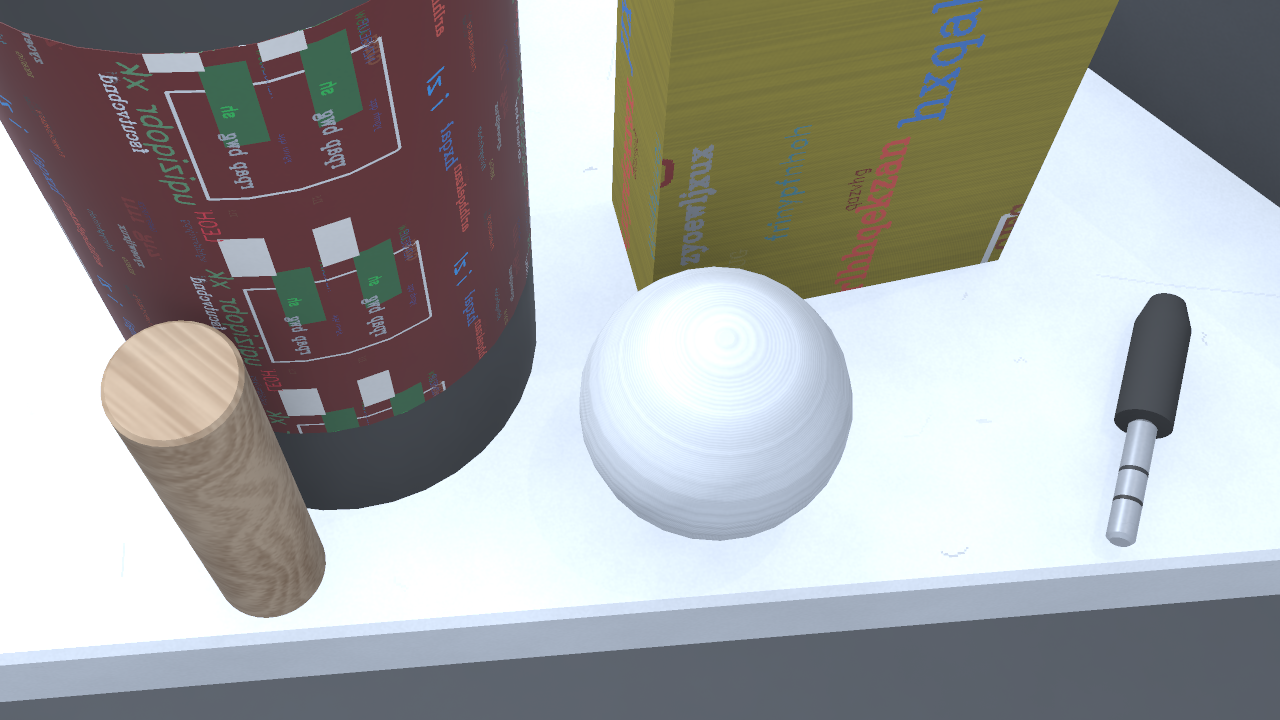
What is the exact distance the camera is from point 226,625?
316 millimetres

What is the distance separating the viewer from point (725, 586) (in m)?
0.324

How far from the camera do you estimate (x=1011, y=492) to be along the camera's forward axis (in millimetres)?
336

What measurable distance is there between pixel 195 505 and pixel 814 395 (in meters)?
0.117

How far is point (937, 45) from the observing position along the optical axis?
0.919 feet

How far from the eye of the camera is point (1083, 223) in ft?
1.216

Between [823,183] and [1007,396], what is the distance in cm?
7.4

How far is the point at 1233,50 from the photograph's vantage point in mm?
354

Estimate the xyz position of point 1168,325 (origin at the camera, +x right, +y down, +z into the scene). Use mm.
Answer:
(121, -8, 343)

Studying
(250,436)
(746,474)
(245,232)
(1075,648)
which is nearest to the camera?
(245,232)

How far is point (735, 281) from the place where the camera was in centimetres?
29.9

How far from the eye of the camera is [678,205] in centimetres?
30.7

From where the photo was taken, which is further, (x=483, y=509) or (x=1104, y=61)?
(x=1104, y=61)

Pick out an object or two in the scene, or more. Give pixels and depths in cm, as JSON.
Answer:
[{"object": "cylinder", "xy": [215, 463], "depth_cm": 24.9}]

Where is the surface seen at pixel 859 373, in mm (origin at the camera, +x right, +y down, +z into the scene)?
(51, 3, 349)

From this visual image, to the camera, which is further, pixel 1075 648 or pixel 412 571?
pixel 1075 648

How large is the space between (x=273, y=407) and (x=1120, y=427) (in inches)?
7.43

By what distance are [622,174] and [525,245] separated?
0.050 meters
